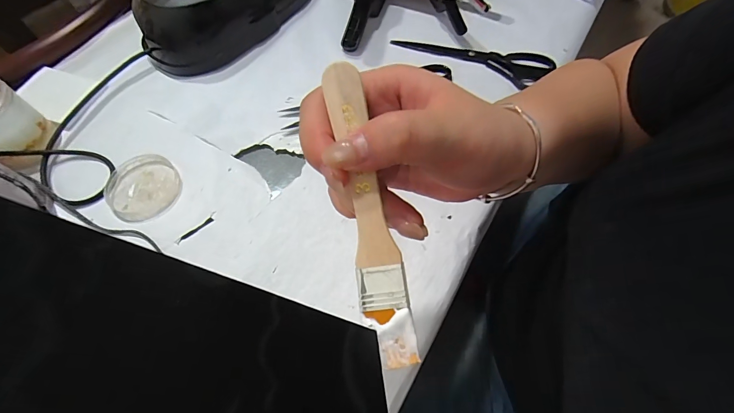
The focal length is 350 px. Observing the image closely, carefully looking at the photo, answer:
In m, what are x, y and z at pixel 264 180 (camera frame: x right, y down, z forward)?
(-0.131, -0.034, 0.448)

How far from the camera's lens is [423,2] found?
57.9 centimetres

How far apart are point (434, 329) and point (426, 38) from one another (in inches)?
17.37

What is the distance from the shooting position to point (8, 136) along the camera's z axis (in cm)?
43.6

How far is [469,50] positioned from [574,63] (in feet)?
0.771

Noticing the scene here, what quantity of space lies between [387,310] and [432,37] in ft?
1.727

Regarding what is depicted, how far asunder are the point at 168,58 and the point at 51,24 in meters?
1.546

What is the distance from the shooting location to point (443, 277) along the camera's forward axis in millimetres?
386

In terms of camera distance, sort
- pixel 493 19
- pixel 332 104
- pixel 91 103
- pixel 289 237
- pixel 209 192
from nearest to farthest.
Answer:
pixel 332 104
pixel 289 237
pixel 209 192
pixel 91 103
pixel 493 19

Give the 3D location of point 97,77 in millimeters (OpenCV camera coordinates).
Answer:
(-407, -195, 529)

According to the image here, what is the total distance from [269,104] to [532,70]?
1.260 feet

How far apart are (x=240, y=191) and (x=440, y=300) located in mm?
277

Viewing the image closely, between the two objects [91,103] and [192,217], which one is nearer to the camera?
[192,217]

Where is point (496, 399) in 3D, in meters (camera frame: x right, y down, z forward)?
(0.168, 0.250, 0.453)

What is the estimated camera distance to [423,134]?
0.144m

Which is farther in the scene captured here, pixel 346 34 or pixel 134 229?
pixel 346 34

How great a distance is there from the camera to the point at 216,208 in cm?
43.3

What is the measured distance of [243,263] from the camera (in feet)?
1.311

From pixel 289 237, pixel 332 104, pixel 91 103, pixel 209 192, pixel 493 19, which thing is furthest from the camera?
pixel 493 19

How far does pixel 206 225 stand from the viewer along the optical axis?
42.2 centimetres

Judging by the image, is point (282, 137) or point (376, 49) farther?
point (376, 49)

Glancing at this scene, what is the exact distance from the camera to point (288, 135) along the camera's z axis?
18.90 inches

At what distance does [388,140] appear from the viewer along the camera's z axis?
0.141 meters
